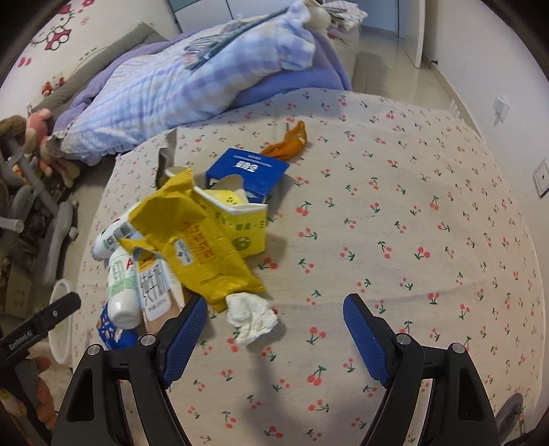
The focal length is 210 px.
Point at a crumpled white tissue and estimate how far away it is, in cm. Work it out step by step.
Location: (252, 317)
Opposite edges: (241, 292), (260, 336)
Apparent size = sqrt((260 - 241)^2 + (336 - 292)^2) = 48 px
True size: about 3.8 cm
Depth = focal length * true size / apparent size = 210 * 3.8 / 48 = 16.6 cm
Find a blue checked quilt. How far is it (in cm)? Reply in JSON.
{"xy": [192, 79], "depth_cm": 23.9}
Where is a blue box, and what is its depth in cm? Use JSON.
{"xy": [247, 168], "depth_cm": 21.7}
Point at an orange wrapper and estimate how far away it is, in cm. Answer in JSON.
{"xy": [288, 144], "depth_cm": 23.2}
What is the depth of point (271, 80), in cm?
26.1
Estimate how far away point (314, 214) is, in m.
0.20
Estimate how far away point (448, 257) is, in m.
0.16
